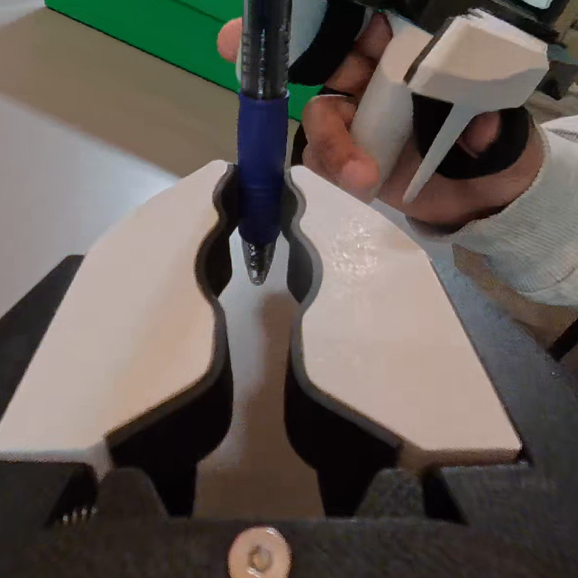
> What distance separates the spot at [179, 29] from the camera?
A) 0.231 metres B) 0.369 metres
B
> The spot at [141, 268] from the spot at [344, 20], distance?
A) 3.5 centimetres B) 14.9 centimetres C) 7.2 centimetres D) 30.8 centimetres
B
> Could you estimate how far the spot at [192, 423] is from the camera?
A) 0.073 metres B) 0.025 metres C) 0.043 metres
A
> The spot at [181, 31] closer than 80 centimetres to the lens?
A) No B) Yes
B
